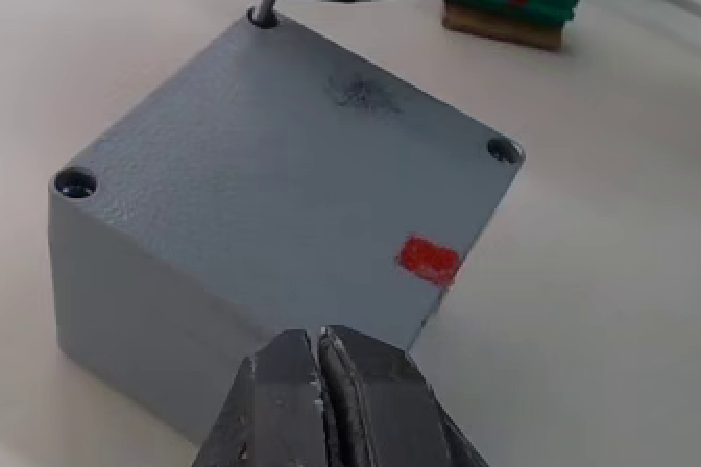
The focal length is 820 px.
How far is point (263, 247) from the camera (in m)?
0.152
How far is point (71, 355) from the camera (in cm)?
19.1
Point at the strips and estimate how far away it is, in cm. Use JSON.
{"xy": [522, 1], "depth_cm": 28.5}
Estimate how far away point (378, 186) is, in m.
0.165
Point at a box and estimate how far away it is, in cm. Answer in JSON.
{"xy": [272, 222], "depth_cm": 15.6}
